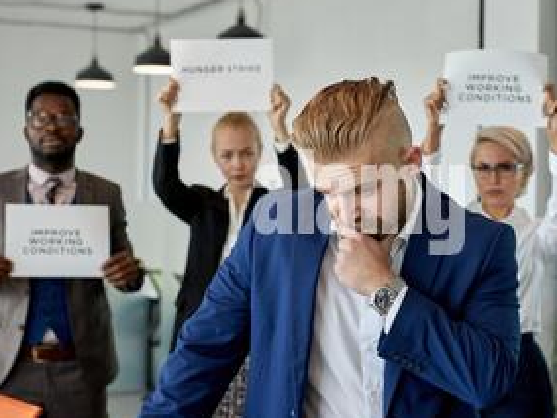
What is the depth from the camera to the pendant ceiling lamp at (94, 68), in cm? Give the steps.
Opposite edges: (94, 1), (94, 90)
Physical span parallel to the image plane ≈ 30.4 cm
Apparent span = 90 - 1 = 89 px
Focal length ≈ 990 px
Distance = focal length * physical span / apparent span = 990 * 30.4 / 89 = 338.2 cm
